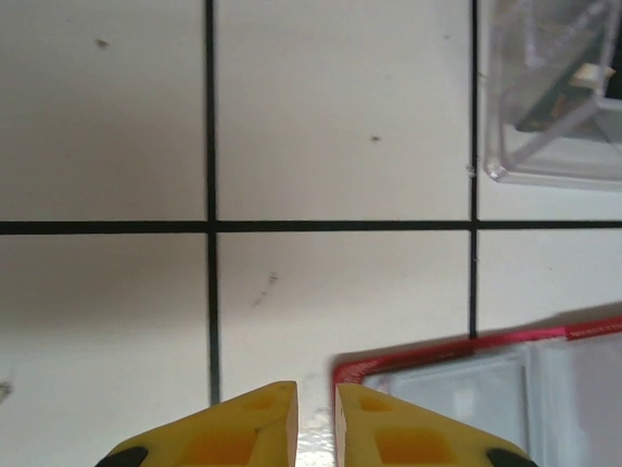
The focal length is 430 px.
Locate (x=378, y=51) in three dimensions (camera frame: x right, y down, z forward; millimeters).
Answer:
(24, -66, 157)

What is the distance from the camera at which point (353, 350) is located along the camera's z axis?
155 mm

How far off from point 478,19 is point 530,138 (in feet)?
0.166

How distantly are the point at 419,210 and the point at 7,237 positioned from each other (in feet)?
0.445

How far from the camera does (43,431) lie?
0.421 feet

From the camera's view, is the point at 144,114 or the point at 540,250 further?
the point at 540,250

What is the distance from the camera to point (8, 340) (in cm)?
12.6

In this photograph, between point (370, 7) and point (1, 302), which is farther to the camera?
point (370, 7)

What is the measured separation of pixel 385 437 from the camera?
2.67 inches

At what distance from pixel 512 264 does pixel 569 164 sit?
0.049 meters

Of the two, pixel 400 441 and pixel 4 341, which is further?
pixel 4 341

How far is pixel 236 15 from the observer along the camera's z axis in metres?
0.143

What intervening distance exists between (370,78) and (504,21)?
6.3cm

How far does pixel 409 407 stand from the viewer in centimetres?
7.5

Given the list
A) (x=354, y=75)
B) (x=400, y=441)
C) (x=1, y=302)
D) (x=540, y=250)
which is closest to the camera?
(x=400, y=441)

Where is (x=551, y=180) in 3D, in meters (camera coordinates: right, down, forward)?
(0.099, -0.022, 0.176)

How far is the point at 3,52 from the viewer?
12.6 centimetres

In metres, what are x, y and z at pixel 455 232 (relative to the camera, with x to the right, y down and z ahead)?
(0.056, 0.000, 0.165)

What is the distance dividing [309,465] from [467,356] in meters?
0.071

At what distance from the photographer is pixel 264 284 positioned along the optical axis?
0.479 ft

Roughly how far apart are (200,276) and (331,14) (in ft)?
0.332

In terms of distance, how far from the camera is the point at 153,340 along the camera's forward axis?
13.7 centimetres

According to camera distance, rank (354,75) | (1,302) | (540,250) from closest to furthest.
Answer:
(1,302), (354,75), (540,250)
